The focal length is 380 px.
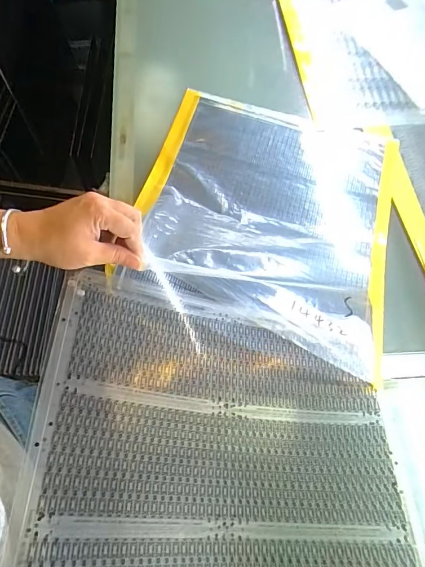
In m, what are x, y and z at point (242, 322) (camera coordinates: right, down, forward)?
(0.035, 0.045, 0.443)

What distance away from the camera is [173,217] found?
1.738 feet

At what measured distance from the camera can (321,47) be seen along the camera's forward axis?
74.5cm

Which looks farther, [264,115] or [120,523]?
[264,115]

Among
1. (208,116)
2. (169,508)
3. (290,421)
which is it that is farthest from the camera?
(208,116)

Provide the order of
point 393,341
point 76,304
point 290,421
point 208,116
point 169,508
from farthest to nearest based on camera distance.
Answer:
point 208,116 > point 393,341 > point 290,421 > point 76,304 > point 169,508

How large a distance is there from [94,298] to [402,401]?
0.416 metres

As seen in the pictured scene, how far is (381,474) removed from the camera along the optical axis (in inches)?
14.80

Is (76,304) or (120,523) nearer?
(120,523)

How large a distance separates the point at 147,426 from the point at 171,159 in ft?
1.395

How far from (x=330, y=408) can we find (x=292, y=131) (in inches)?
18.67

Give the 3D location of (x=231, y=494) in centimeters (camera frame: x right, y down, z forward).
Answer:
(1.8, 19.5, 35.4)

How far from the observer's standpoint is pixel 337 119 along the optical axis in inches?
26.94

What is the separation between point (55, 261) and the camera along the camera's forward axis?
37.2cm

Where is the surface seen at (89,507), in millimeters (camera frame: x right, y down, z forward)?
(-94, 172, 294)

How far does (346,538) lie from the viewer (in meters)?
0.347

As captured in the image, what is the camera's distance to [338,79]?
0.718 meters

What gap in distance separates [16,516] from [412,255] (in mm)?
577

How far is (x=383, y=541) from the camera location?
0.342 meters

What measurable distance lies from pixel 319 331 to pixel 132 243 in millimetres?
232

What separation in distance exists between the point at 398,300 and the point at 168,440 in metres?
0.386

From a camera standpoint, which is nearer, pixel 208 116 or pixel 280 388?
pixel 280 388

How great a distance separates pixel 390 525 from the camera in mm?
350
